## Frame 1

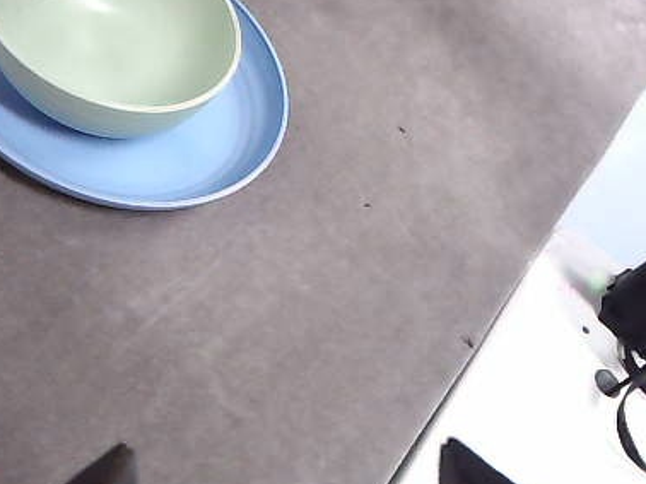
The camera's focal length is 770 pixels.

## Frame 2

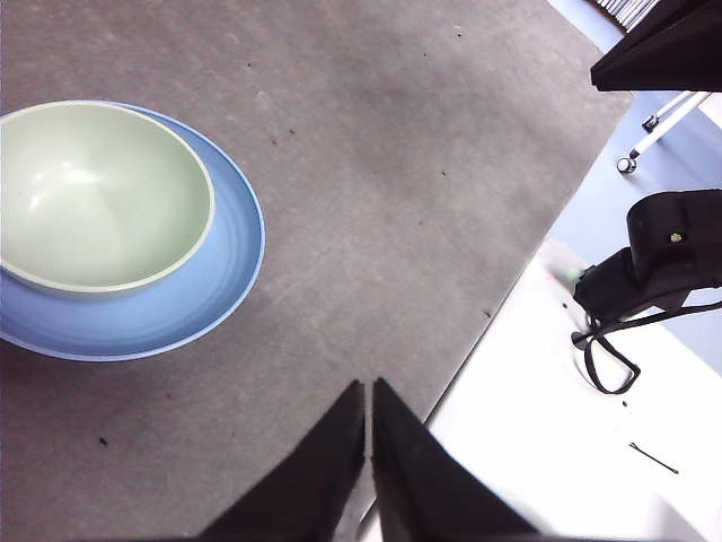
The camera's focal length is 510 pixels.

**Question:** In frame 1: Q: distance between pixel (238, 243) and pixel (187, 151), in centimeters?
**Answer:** 6.3 cm

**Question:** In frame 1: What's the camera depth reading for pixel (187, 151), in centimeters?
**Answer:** 45.2 cm

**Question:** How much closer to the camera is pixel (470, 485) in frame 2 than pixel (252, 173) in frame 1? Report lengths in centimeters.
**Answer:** 35.6 cm

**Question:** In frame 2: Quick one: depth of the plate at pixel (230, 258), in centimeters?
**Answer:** 34.1 cm

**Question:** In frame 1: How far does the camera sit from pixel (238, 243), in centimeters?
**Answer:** 44.0 cm

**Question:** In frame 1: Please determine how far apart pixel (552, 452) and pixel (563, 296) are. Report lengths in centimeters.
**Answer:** 11.8 cm

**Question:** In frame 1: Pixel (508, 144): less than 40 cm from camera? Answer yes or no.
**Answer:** No

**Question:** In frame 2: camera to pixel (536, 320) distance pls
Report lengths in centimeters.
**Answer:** 49.8 cm

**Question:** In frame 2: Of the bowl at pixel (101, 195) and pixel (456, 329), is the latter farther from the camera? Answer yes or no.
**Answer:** Yes

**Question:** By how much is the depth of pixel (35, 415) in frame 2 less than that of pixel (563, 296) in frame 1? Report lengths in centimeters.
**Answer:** 24.5 cm

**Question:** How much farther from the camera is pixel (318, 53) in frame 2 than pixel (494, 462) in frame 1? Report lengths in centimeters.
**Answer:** 11.2 cm

